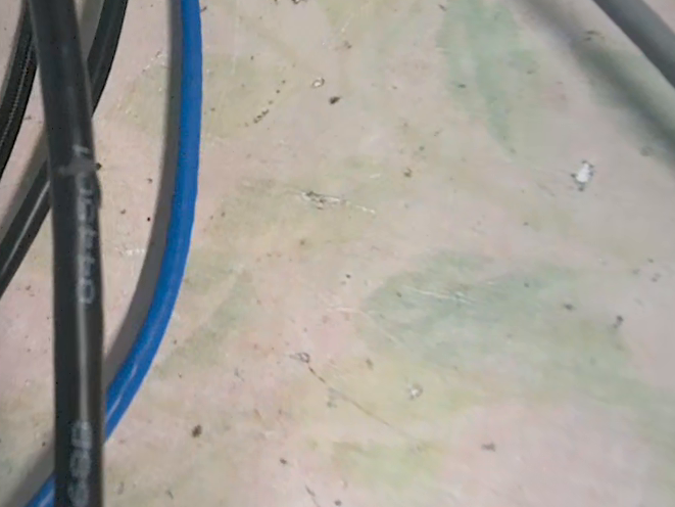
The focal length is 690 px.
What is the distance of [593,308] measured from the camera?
0.180 m

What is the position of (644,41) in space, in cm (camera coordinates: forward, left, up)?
(18.5, -6.1, 4.4)

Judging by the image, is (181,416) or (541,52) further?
(541,52)

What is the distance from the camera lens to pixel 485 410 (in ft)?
0.558

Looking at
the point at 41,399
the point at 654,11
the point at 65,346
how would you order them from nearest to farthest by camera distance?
the point at 65,346, the point at 41,399, the point at 654,11

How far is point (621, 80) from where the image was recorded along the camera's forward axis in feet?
0.651

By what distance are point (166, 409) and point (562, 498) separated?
3.21 inches

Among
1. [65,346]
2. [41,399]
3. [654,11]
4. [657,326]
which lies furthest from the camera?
[654,11]

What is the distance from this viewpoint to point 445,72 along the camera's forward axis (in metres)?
0.195

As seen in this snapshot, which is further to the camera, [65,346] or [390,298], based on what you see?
[390,298]

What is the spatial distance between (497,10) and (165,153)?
9.1 centimetres

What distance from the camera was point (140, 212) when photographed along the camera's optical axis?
6.86 inches

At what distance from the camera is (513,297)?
0.178 m

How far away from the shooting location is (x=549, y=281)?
7.12 inches

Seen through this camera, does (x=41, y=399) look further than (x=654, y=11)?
No

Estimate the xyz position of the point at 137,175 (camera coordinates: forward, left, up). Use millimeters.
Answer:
(177, 52, 19)

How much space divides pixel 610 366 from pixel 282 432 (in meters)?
0.069

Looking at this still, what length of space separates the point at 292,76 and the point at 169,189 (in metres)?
0.044

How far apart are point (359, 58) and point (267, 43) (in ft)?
0.080

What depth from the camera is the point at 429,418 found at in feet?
0.551

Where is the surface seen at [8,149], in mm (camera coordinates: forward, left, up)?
(161, 82, 25)

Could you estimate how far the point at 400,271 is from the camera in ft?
0.583

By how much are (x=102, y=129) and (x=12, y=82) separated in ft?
0.091
